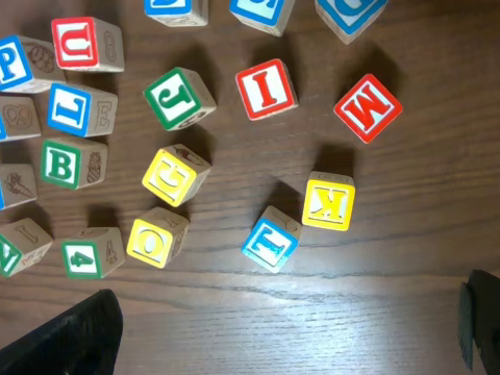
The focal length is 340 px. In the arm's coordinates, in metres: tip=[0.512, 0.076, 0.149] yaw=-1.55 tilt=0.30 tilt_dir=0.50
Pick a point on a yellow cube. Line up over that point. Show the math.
Yellow cube: at (330, 188)
Going straight down, the gripper lands at: (310, 208)
Error right in the picture ≈ 0.013 m
Error up in the picture ≈ 0.014 m
Picture right, in the arm's axes = (cos(yaw), sin(yaw)) = (cos(-1.55), sin(-1.55)) = (0.021, -1.000)
Picture up, in the arm's axes = (-sin(yaw), cos(yaw)) = (1.000, 0.021)
Move = error right × picture right + error up × picture up = 0.013 × (0.021, -1.000) + 0.014 × (1.000, 0.021) = (0.014, -0.013) m
Goal = tip + move = (0.512, 0.076) + (0.014, -0.013) = (0.526, 0.063) m
Length of the move = √(0.014² + (-0.013)²) = 0.019 m
Already lined up (within 0.02 m)? 0.019 < 0.02, so yes
